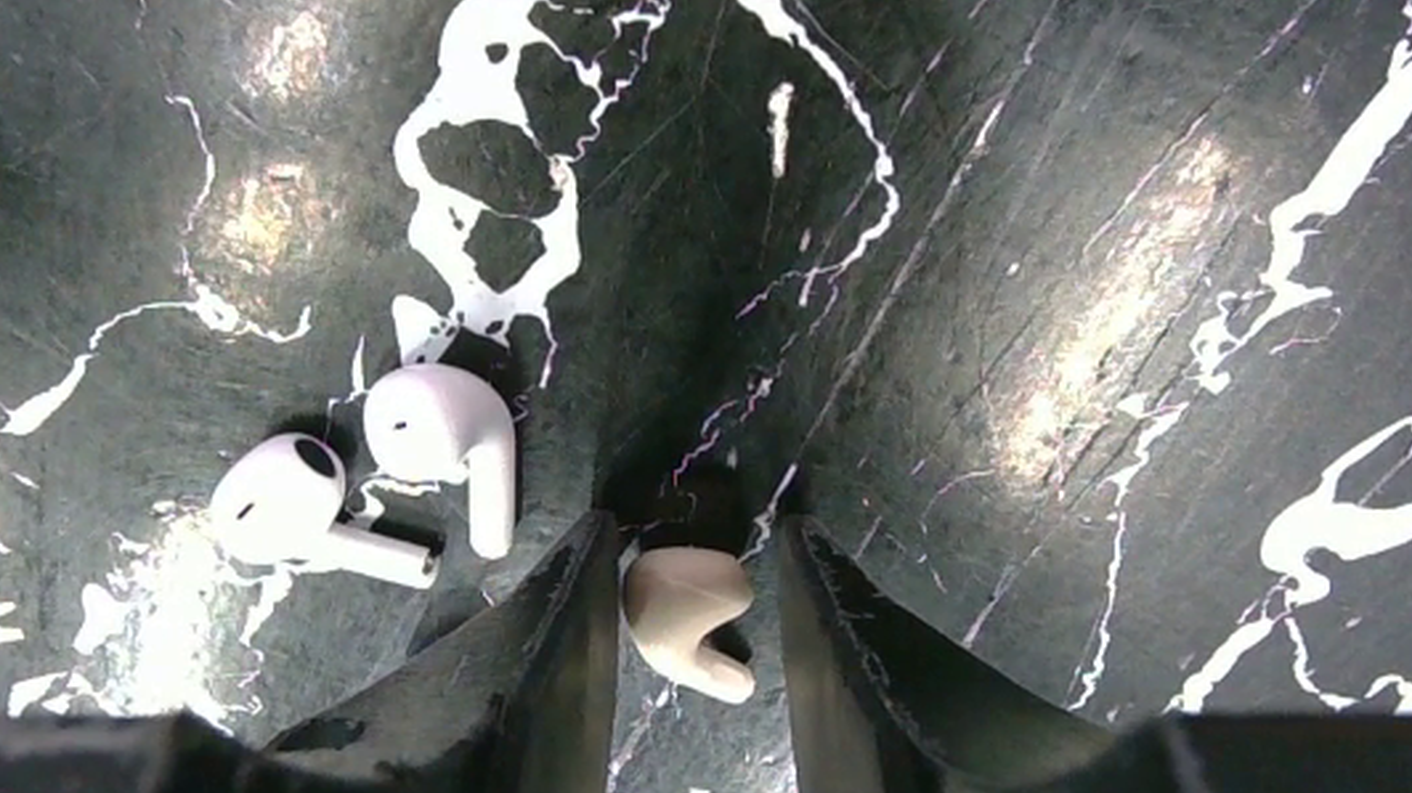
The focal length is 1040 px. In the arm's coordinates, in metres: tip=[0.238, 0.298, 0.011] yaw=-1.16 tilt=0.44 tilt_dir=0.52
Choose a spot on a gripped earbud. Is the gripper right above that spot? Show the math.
Gripped earbud: pixel (683, 595)
Going straight down, the gripper lands at: (690, 536)
Offset right in the picture ≈ -0.001 m
Offset up in the picture ≈ -0.006 m
Picture right, in the arm's axes = (cos(yaw), sin(yaw)) = (cos(-1.16), sin(-1.16)) = (0.399, -0.917)
Picture up, in the arm's axes = (-sin(yaw), cos(yaw)) = (0.917, 0.399)
Move = offset right × picture right + offset up × picture up = -0.001 × (0.399, -0.917) + (-0.006) × (0.917, 0.399) = (-0.006, -0.001) m
New position = tip + move = (0.238, 0.298) + (-0.006, -0.001) = (0.232, 0.297) m
Distance to move = √((-0.006)² + (-0.001)²) = 0.006 m
Lined up (within 0.02 m)? 0.006 < 0.02, so yes
